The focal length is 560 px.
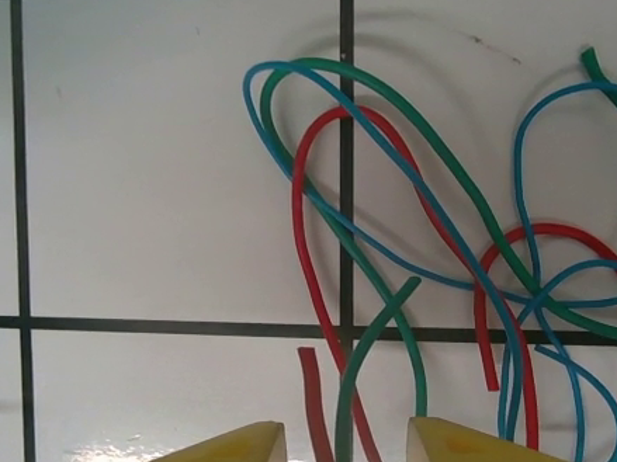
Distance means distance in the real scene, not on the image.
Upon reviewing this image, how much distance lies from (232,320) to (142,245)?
3.5cm

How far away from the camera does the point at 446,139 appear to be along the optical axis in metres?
0.15

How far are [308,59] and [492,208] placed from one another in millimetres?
65

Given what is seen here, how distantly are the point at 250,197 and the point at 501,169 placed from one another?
0.07 m

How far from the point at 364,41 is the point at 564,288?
3.40 inches

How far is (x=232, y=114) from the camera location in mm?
160

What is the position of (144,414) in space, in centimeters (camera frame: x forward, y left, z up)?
(16.8, 4.9, -5.5)

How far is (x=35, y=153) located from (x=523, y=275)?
14.6cm

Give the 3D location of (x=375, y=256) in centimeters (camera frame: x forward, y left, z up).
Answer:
(15.4, -1.9, -0.7)

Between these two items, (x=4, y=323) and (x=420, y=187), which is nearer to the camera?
(x=420, y=187)

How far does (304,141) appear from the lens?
0.15m

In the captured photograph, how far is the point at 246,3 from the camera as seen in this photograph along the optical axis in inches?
6.23

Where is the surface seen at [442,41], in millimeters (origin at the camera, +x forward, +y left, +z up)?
(149, -36, 51)

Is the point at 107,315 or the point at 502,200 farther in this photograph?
the point at 107,315

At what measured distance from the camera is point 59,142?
0.556 ft

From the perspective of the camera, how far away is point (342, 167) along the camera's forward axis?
0.15 metres

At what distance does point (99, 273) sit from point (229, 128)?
59 mm

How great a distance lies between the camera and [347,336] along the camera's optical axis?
156 mm

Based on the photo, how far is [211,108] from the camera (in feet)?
0.53

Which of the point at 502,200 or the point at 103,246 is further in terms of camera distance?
the point at 103,246

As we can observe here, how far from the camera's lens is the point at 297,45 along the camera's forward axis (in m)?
0.16
